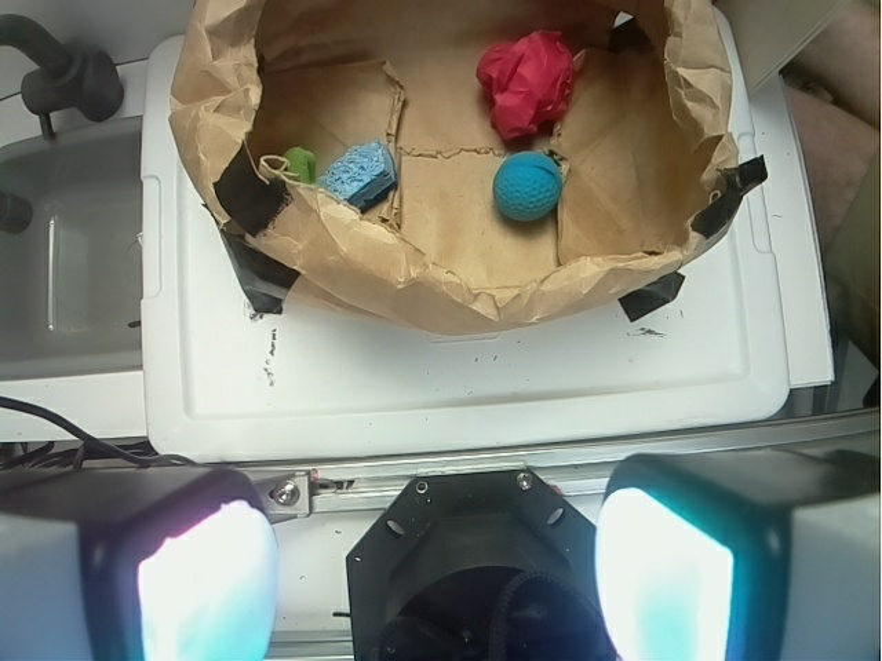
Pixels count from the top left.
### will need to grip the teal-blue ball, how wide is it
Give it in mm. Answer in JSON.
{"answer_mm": 38}

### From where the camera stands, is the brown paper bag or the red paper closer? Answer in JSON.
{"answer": "red paper"}

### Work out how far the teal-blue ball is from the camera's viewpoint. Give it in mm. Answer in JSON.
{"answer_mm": 251}

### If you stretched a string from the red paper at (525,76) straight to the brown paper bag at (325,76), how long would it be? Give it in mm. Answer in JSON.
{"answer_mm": 132}

